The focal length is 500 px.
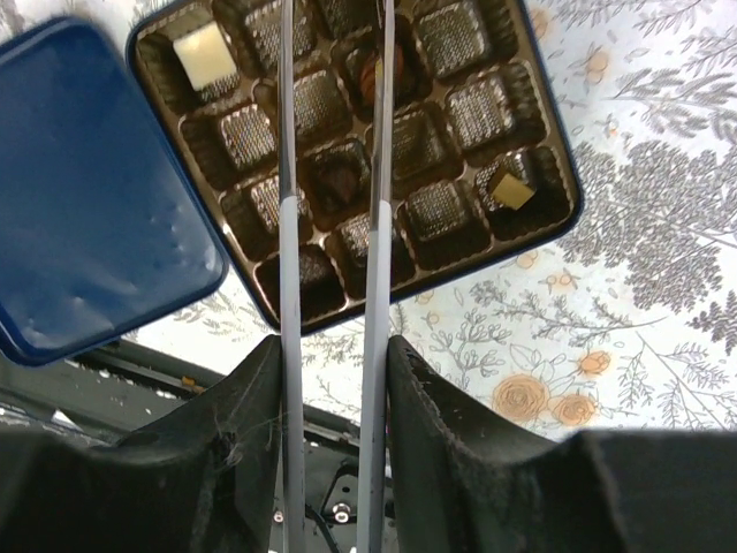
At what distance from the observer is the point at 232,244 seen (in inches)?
10.58

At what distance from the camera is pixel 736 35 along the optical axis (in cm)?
28.5

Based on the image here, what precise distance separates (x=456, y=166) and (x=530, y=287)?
0.371 ft

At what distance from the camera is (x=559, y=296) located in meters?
0.338

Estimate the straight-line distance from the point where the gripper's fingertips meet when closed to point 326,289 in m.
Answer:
0.146

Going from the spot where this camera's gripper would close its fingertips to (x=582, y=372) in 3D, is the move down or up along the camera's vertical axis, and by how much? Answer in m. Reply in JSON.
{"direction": "down", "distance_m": 0.048}

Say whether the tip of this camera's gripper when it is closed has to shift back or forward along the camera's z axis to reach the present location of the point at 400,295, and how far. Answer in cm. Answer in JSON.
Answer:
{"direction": "forward", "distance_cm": 13.2}

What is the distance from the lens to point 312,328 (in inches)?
11.24

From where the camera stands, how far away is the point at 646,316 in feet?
1.123

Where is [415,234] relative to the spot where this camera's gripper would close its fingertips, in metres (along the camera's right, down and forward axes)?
(0.037, -0.044, 0.141)

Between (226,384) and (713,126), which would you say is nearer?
(226,384)

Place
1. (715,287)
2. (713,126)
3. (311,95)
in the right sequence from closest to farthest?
(311,95)
(713,126)
(715,287)

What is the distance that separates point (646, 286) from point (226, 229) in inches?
10.59

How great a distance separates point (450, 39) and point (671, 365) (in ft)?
0.876

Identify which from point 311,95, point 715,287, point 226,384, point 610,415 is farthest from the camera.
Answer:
point 610,415

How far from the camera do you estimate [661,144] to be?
0.998 ft

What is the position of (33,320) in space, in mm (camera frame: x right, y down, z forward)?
(-245, 32, 347)

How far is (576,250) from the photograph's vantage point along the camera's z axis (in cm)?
32.7

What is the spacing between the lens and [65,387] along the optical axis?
1.201ft

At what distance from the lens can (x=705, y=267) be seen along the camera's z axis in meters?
0.330

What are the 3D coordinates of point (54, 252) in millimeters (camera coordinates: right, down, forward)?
(-217, -16, 330)

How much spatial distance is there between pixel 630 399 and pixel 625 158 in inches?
6.75

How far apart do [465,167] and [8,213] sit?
0.300m

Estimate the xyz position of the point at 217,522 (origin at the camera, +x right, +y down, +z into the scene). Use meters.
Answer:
(-0.021, 0.034, 0.066)

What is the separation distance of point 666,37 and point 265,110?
0.226 m

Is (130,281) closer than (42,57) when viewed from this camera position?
No

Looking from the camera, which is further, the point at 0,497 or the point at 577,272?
the point at 577,272
